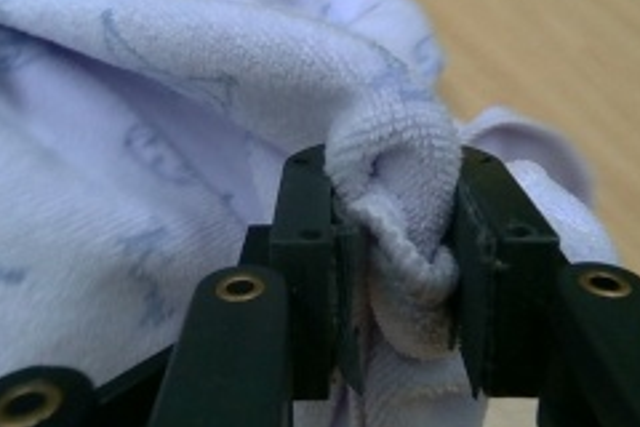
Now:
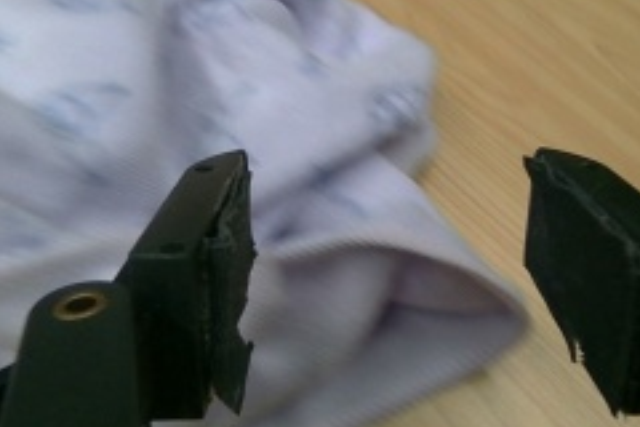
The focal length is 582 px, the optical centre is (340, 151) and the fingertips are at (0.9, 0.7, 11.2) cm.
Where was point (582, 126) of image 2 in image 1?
[563, 129]
